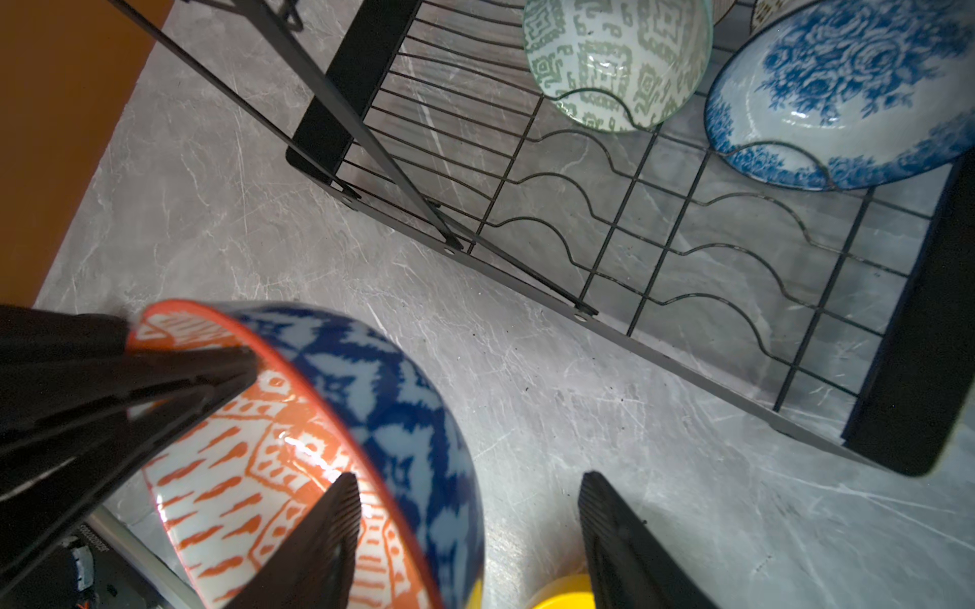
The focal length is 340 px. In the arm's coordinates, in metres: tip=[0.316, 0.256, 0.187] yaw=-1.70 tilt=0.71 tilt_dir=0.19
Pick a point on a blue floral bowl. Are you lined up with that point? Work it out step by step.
Blue floral bowl: pixel (851, 83)
Spot straight below the gripper: (471, 490)
Error right in the picture: about 0.198 m
Error up in the picture: about 0.184 m
Picture right, in the arm's axes = (cos(yaw), sin(yaw)) = (cos(-1.70), sin(-1.70)) = (-0.129, -0.992)
Picture up, in the arm's axes = (-sin(yaw), cos(yaw)) = (0.992, -0.129)
Move = error right * picture right + error up * picture up = 0.198 * (-0.129, -0.992) + 0.184 * (0.992, -0.129) = (0.157, -0.220) m
New position = tip + move = (0.316, 0.256) + (0.157, -0.220) = (0.473, 0.036) m
Length of the move = sqrt(0.157^2 + (-0.220)^2) = 0.270 m
Lined up (within 0.02 m)? 0.270 >= 0.02, so no
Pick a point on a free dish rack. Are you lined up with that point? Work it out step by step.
Free dish rack: pixel (797, 299)
Spot straight below the gripper: (471, 490)
Error right in the picture: about 0.174 m
Error up in the picture: about 0.071 m
Picture right, in the arm's axes = (cos(yaw), sin(yaw)) = (cos(-1.70), sin(-1.70)) = (-0.129, -0.992)
Picture up, in the arm's axes = (-sin(yaw), cos(yaw)) = (0.992, -0.129)
Move = error right * picture right + error up * picture up = 0.174 * (-0.129, -0.992) + 0.071 * (0.992, -0.129) = (0.048, -0.182) m
New position = tip + move = (0.316, 0.256) + (0.048, -0.182) = (0.364, 0.074) m
Length of the move = sqrt(0.048^2 + (-0.182)^2) = 0.188 m
Lined up (within 0.02 m)? 0.188 >= 0.02, so no
